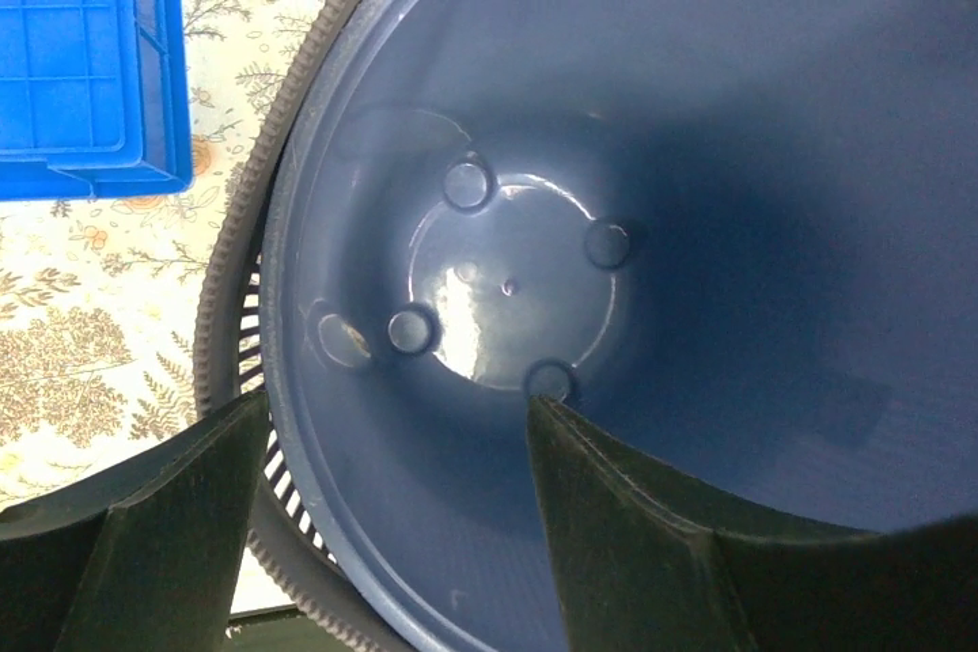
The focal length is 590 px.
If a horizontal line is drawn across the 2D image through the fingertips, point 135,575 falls below it.
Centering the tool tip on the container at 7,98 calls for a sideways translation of 22.7 cm to the left.
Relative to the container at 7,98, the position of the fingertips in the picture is lower.
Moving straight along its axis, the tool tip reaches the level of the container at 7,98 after 23.2 cm.
